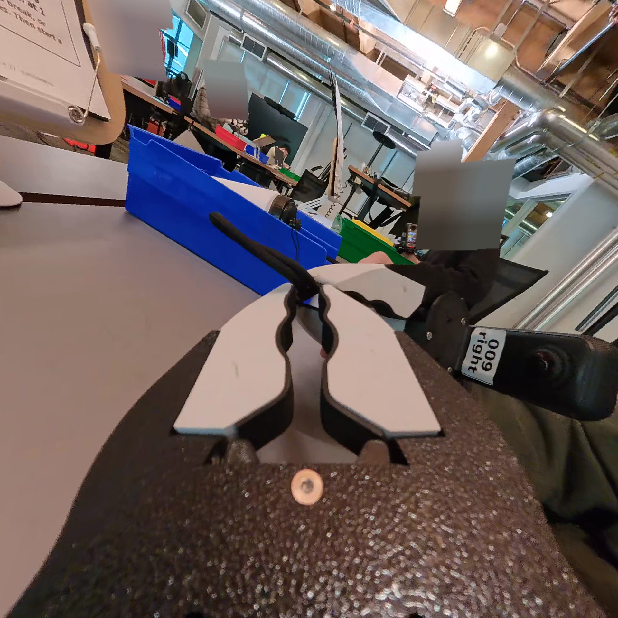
Say which is more distant from the camera: the table at 100,301 or the spot at pixel 409,4.
Answer:
the spot at pixel 409,4
Estimate how far from the lens the spot at pixel 567,257 is.
Answer:
approximately 3.26 m
How far back from the lens is the spot at pixel 433,11?
Answer:
approximately 2.60 m
Of the spot at pixel 395,304 and the spot at pixel 554,448, which sits deeper in the scene?
Answer:
the spot at pixel 554,448
